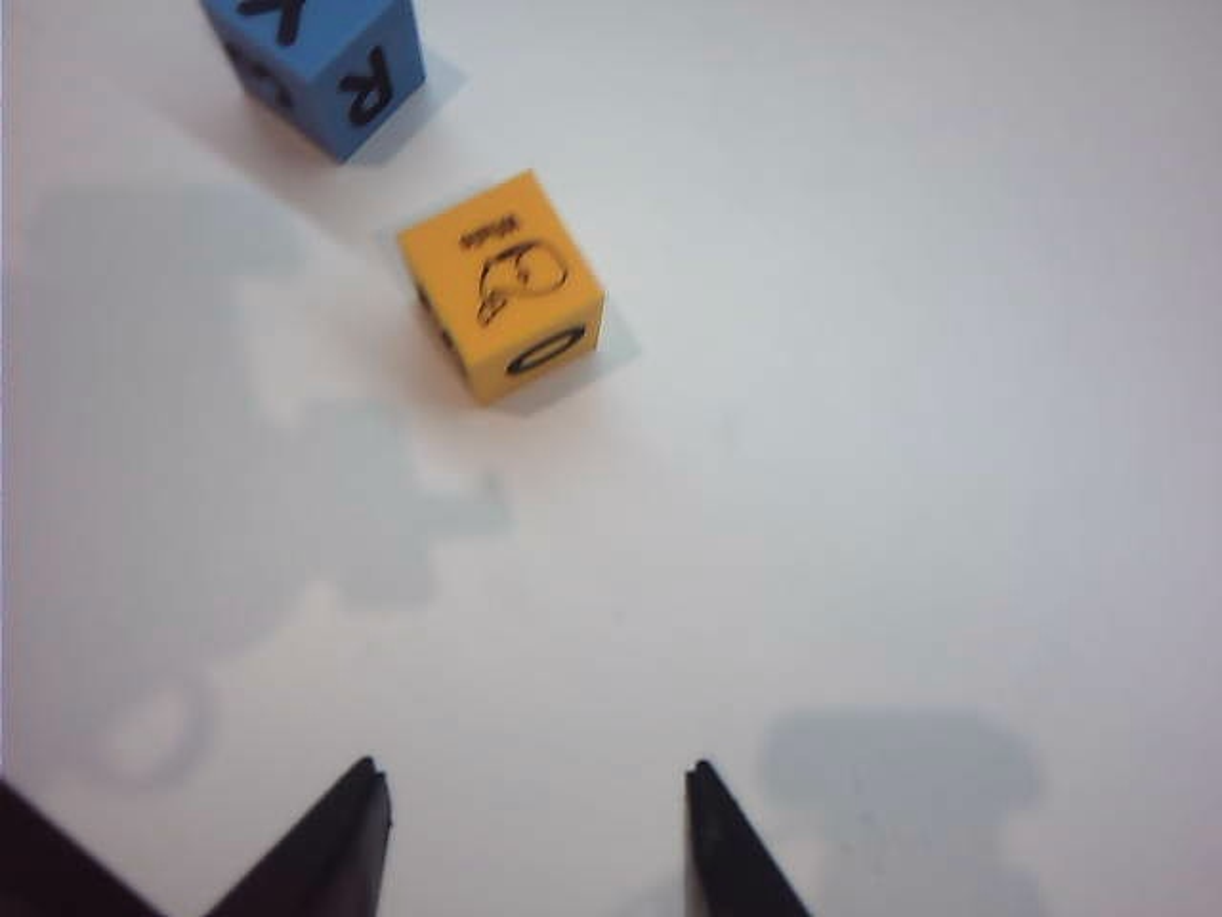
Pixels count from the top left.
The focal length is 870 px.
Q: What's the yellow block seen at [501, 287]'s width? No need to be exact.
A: 2 in
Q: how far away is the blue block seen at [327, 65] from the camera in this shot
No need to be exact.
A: 11 in
